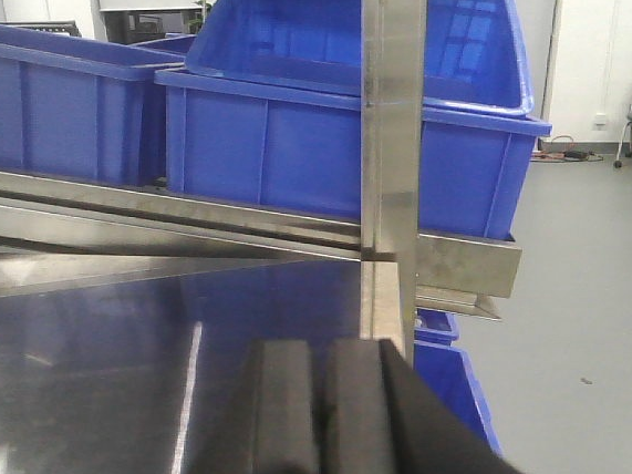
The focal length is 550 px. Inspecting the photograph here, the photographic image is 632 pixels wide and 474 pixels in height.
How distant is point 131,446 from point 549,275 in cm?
235.1

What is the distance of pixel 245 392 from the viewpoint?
9.7cm

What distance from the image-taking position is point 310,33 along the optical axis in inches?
36.43

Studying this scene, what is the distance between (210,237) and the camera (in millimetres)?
636

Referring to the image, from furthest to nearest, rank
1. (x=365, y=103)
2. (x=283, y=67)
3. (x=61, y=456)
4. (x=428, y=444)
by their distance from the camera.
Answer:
(x=283, y=67)
(x=365, y=103)
(x=61, y=456)
(x=428, y=444)

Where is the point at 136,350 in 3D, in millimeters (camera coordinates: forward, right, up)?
(430, -139, -88)

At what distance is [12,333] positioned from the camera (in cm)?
46.0

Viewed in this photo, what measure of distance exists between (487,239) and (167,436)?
17.70 inches

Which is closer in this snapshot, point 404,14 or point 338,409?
point 338,409

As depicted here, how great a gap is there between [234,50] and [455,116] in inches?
15.34

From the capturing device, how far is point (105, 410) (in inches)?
14.17

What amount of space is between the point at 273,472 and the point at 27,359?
407 mm

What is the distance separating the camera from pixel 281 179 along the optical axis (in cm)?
67.9

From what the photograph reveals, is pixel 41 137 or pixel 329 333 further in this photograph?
pixel 41 137

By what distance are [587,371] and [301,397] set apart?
1.815 metres

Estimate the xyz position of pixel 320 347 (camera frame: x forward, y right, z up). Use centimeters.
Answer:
(43.9, 0.3, -8.8)

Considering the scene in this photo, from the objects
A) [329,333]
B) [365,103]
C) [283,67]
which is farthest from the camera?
[283,67]

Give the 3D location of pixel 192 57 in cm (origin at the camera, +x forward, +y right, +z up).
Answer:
(67.4, -15.3, 22.1)

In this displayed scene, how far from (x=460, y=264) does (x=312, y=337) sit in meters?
0.275

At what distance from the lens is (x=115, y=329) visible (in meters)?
0.464

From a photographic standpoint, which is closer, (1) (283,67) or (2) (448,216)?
(2) (448,216)

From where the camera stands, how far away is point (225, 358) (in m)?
0.419

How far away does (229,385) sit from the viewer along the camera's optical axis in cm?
38.7
